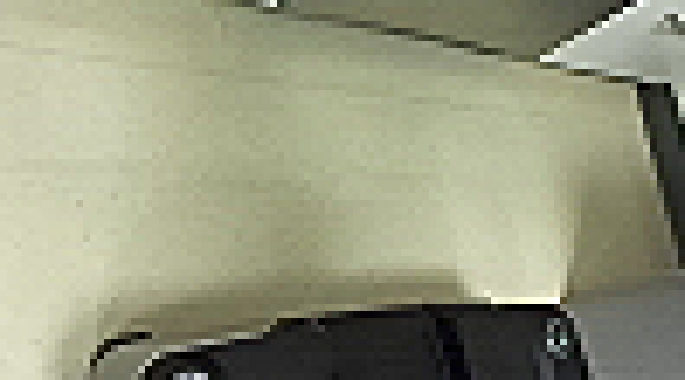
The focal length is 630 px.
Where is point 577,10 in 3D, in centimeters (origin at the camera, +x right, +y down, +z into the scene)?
(43.9, -33.6, 111.0)

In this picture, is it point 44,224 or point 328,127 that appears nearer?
point 44,224

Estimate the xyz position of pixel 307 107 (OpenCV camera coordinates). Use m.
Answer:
(-0.061, -0.154, 1.162)

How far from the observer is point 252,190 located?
107.4cm

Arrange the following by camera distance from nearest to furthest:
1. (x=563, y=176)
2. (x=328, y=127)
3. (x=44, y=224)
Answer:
(x=44, y=224) < (x=328, y=127) < (x=563, y=176)

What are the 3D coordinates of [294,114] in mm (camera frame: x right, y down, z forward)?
(-85, -139, 1147)

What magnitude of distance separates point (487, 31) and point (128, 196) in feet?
2.31

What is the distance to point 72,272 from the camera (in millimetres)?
929

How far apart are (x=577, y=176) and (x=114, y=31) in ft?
3.47

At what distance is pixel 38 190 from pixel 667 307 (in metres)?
1.04

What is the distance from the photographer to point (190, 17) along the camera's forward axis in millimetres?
1098

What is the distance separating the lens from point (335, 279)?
43.44 inches

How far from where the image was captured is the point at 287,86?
1.15m

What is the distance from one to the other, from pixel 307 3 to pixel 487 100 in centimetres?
52.7

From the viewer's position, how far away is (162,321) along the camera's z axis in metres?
0.96

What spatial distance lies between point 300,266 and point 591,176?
823 mm

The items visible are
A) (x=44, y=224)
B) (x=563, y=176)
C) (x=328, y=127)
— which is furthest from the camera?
(x=563, y=176)

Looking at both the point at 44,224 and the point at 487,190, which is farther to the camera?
the point at 487,190

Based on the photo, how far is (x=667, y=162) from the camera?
1.58 meters

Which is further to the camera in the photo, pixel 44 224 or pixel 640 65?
pixel 640 65

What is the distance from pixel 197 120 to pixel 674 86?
48.11 inches

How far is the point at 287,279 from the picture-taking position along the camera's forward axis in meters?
1.06

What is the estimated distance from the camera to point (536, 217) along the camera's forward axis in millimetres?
1373
